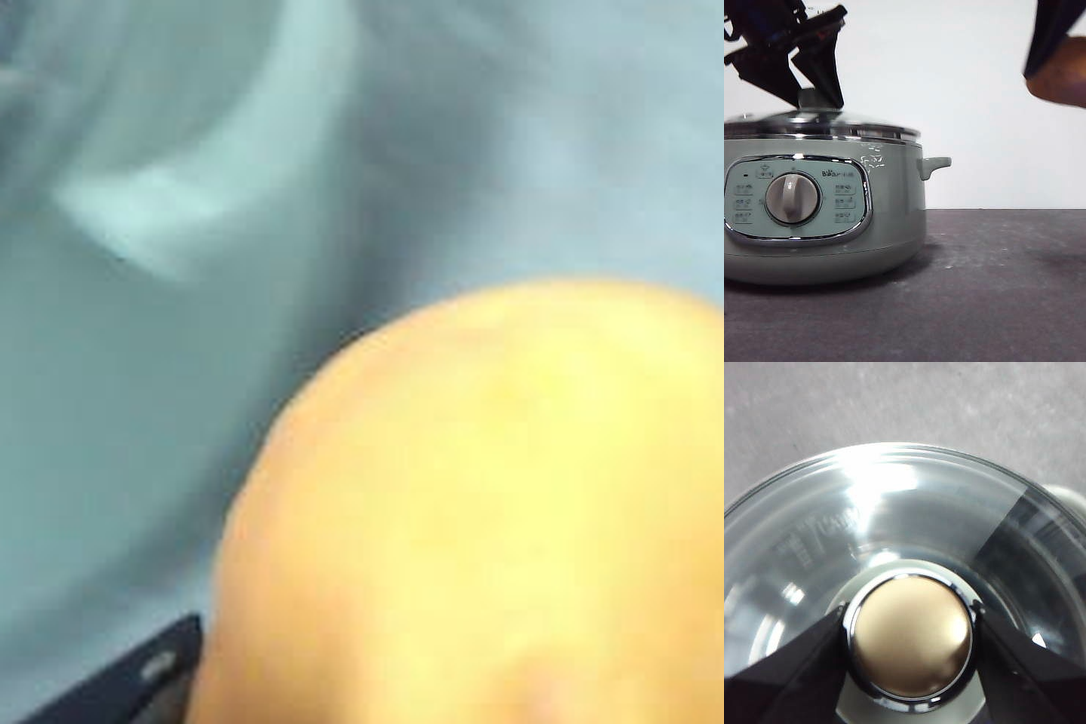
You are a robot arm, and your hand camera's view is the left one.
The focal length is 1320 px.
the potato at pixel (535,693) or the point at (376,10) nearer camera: the potato at pixel (535,693)
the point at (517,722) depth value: 79 millimeters
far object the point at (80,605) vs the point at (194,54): the point at (80,605)
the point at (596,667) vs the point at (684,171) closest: the point at (596,667)
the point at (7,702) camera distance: 356 millimeters
